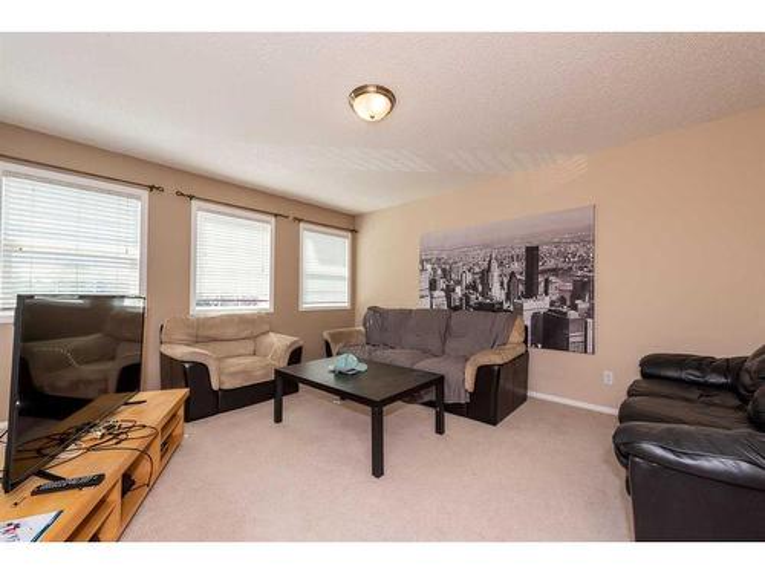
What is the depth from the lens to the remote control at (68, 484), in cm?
120.6
